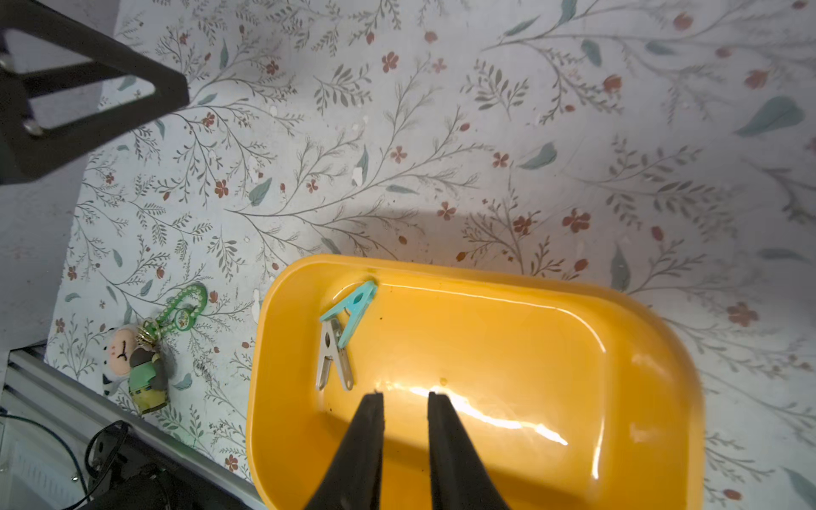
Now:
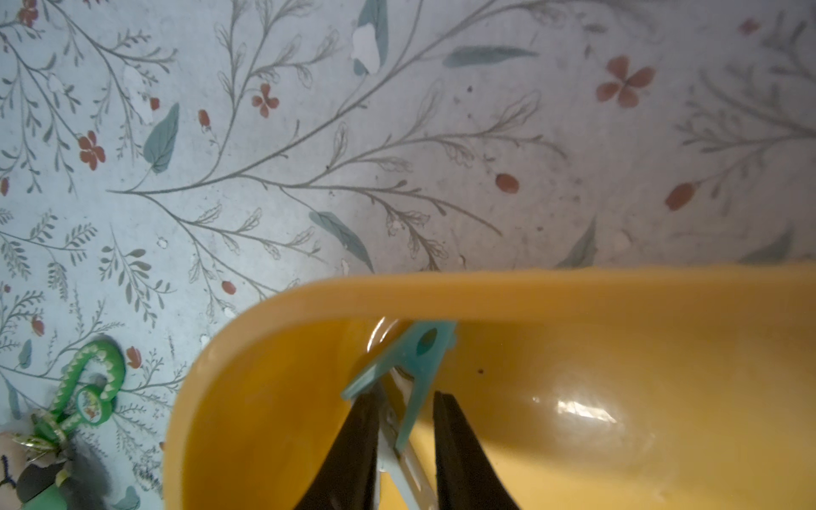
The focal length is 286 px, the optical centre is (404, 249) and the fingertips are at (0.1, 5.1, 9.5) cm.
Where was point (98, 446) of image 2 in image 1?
[175, 347]
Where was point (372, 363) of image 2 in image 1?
[334, 305]
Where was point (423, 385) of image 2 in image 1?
[353, 319]
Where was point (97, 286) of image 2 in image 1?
[203, 255]
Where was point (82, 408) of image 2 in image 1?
[177, 320]
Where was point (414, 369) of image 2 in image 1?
[350, 310]
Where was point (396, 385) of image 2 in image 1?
[343, 318]
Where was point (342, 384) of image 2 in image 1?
[319, 315]
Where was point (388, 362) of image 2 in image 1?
[341, 305]
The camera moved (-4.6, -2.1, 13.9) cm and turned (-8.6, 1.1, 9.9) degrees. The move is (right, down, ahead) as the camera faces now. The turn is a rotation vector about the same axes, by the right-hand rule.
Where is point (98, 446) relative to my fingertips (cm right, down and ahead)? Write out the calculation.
In image 1: (175, 347)
Lens distortion: small
Without the rotation = (175, 347) rotated by (8.6, -1.1, -9.9) degrees = (193, 339)
Shift in y = 339 - 446 = -107 px
Pixels from centre = 339 - 249 = 90 px
Depth = (focal length * move down - pixels from centre * move ahead) / shift = (286 * (-2.1) - 90 * 13.9) / (-107) = (-600.6 - 1251) / (-107) = -1851.6 / (-107) = 17.3 cm
Right of the camera: about -18.6 cm
Down from the camera: about 11.2 cm
From the fingertips = (right, down, depth) - fingertips = (-18.6, 11.2, 17.3) - (0.1, 5.1, 9.5) = (-18.7, 6.1, 7.8) cm
Between the fingers? no
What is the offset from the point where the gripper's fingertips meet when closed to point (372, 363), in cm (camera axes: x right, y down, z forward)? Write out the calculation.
In image 1: (334, 305)
Lens distortion: small
Without the rotation = (334, 305) rotated by (8.6, -1.1, -9.9) degrees = (337, 273)
Shift in y = 273 - 363 = -90 px
Pixels from centre = 273 - 249 = 24 px
Depth = (focal length * move down - pixels from centre * move ahead) / shift = (286 * (-2.1) - 24 * 13.9) / (-90) = (-600.6 - 333.6) / (-90) = -934.2 / (-90) = 10.4 cm
Right of the camera: about -1.2 cm
Down from the camera: about 3.9 cm
From the fingertips = (right, down, depth) - fingertips = (-1.2, 3.9, 10.4) - (0.1, 5.1, 9.5) = (-1.3, -1.2, 0.9) cm
Between the fingers? maybe
